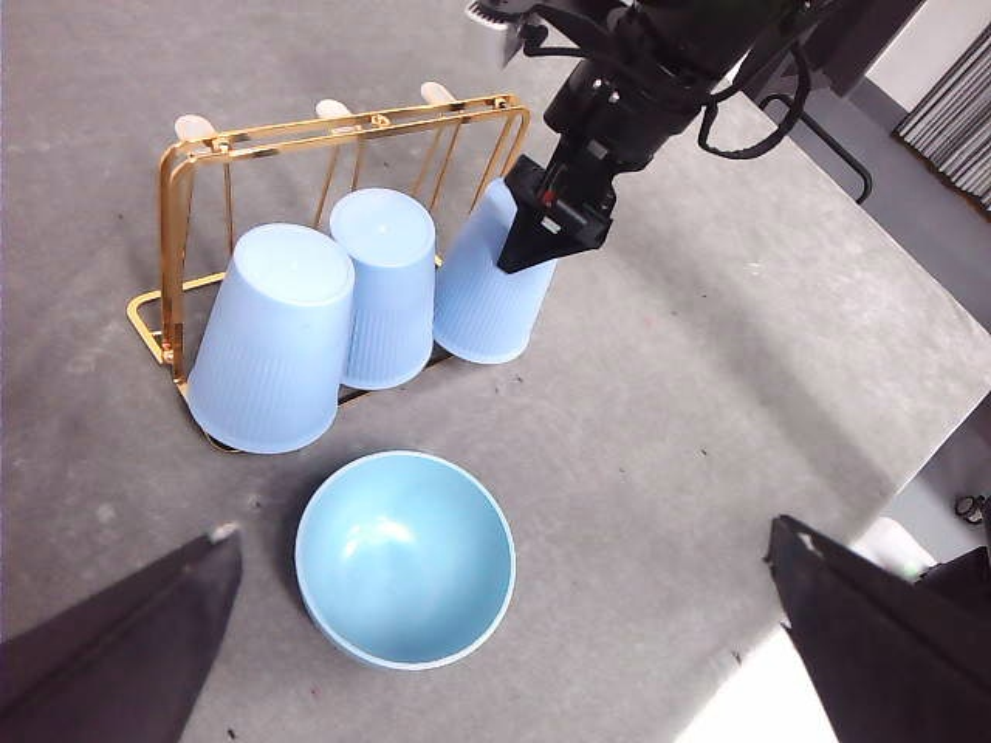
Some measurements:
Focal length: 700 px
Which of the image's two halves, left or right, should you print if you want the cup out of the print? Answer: right
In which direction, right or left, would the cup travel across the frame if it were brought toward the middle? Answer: right
